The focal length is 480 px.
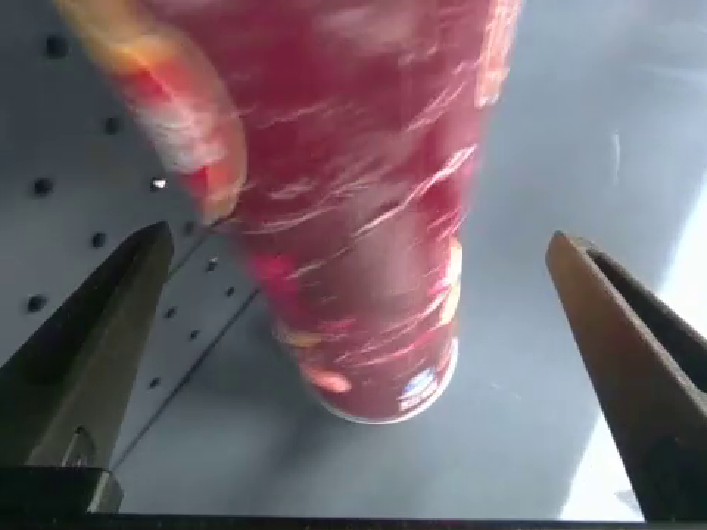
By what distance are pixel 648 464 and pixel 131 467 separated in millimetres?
183

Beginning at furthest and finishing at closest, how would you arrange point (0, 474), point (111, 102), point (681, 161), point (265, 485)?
1. point (681, 161)
2. point (265, 485)
3. point (111, 102)
4. point (0, 474)

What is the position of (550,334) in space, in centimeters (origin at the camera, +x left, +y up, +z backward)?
(-8.1, -2.9, -20.5)

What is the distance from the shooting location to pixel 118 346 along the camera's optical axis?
0.09 metres

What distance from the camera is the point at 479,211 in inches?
9.23

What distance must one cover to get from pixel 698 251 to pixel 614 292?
0.16 metres

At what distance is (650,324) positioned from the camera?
98mm

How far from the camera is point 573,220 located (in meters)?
0.23

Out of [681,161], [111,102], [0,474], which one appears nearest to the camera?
[0,474]

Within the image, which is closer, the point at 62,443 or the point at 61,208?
the point at 62,443

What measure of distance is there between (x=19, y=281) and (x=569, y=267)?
141mm

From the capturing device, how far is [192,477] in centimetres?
18.8

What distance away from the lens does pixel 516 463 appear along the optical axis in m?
0.18

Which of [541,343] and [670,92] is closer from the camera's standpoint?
[541,343]

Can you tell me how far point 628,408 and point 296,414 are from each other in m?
0.13

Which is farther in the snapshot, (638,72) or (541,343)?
(638,72)

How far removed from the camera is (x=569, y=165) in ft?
0.81

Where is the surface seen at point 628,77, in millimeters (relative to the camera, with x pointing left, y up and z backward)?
(-152, 104, -278)

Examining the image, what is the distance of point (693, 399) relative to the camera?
7.9 centimetres

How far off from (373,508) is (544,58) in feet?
0.85

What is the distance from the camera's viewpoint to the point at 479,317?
0.21 m

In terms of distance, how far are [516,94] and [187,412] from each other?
236mm

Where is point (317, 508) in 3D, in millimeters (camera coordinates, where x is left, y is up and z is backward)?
(14, -93, -181)
